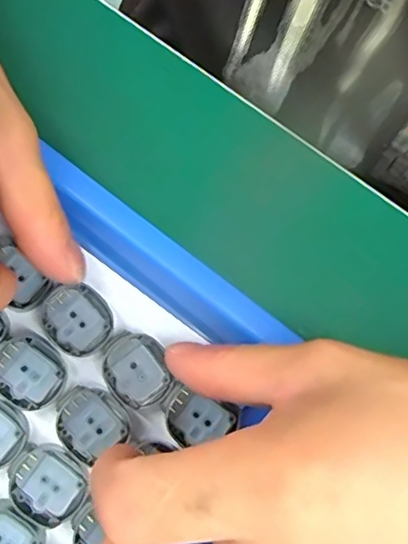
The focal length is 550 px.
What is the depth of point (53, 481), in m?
0.196
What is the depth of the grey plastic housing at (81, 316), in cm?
21.2
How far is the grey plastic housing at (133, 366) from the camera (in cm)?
20.9
